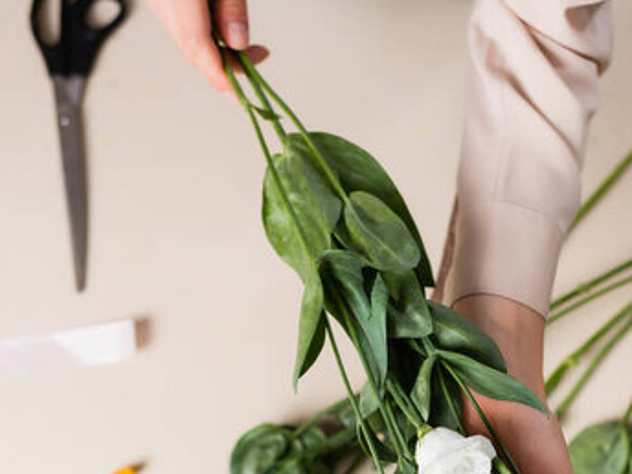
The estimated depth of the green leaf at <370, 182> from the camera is 65.0 cm.
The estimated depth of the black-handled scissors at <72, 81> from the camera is 97.7 cm.
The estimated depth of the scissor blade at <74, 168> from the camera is 96.1 cm.
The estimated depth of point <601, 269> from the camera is 97.7 cm.
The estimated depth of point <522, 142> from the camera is 78.1 cm.
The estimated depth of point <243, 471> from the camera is 90.4 cm.
